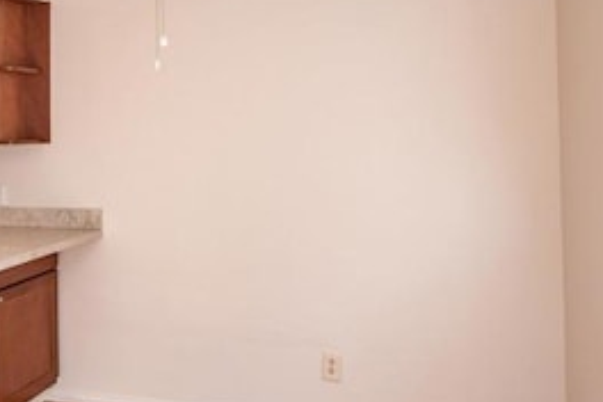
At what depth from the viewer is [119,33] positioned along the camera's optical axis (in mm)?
3238

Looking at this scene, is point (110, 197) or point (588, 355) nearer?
point (588, 355)

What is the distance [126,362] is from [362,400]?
1191mm

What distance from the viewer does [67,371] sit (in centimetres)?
338

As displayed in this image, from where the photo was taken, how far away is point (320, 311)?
10.4 ft

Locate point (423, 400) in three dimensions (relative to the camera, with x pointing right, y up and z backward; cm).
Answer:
(51, -90, -315)

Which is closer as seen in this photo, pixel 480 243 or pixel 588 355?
pixel 588 355

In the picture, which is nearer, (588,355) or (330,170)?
(588,355)

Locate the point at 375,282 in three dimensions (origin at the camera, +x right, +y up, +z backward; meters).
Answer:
(0.31, -0.37, -3.14)

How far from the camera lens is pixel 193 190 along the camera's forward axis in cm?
323

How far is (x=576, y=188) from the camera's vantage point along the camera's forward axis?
8.85 ft

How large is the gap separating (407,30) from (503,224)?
950 millimetres

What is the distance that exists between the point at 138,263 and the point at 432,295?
1432mm

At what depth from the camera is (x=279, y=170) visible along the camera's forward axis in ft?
10.4

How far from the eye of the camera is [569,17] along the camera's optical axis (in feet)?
8.85

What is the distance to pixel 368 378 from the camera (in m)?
3.17

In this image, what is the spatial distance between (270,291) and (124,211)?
2.83 feet

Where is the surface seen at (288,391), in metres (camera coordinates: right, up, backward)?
(-0.09, -0.92, -3.22)

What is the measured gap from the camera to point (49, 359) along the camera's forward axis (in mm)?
3214

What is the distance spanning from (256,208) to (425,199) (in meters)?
0.77

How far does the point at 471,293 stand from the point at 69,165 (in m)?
2.08
